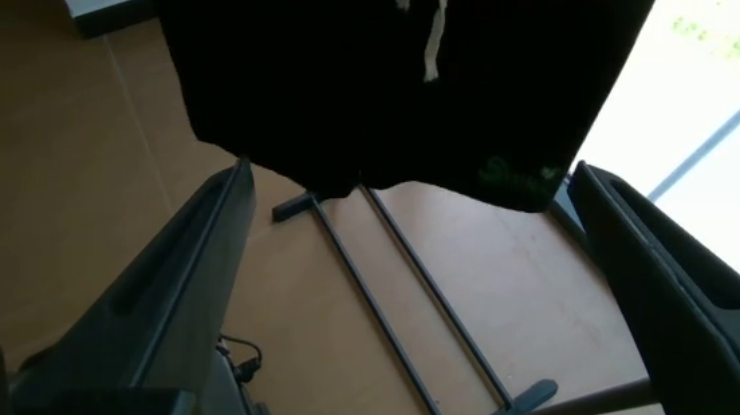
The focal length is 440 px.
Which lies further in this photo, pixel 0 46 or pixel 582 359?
pixel 0 46

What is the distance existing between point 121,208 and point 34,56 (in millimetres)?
770

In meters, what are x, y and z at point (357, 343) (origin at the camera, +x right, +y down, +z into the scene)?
(-0.030, 0.336, 1.078)

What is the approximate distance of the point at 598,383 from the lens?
102.6 cm

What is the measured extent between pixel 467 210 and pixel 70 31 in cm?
155.5

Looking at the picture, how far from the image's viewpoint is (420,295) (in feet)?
3.724

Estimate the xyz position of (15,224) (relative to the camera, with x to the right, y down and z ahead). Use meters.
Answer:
(-0.962, 0.046, 1.187)

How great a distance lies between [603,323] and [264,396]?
0.855m

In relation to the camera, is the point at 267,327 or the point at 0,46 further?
the point at 0,46

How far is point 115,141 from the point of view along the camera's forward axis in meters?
1.330

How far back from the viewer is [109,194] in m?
1.236

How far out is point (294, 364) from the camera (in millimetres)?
1048

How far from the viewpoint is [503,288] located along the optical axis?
1.133 meters

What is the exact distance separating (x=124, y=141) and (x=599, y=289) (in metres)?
1.440

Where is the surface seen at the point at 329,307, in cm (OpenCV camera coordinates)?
(-10.3, 25.5, 111.7)

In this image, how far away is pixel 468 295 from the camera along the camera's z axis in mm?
1129

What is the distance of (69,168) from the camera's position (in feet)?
4.198

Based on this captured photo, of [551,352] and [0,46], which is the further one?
[0,46]

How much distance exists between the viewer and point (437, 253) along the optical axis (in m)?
1.179

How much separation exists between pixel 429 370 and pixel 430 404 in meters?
0.080

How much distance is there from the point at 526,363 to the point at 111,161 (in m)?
1.283
